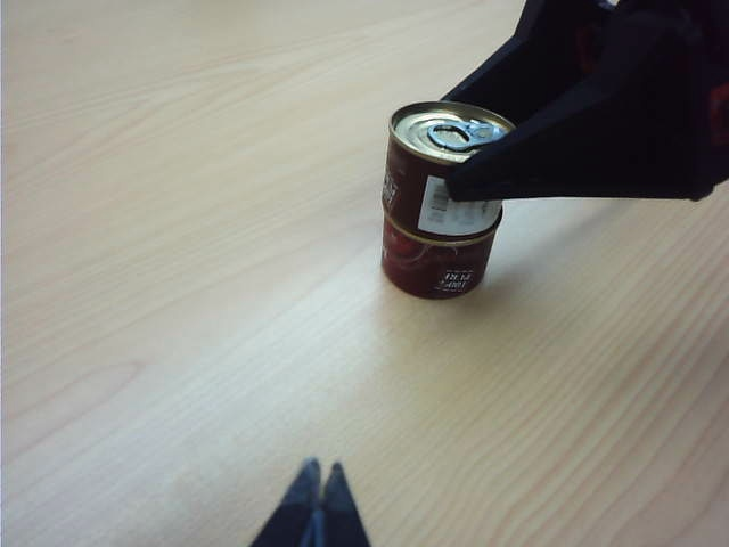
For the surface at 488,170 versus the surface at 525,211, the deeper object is the surface at 525,211.
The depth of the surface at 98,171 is 316 mm.
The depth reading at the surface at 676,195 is 177 mm.
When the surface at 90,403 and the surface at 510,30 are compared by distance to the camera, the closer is the surface at 90,403.
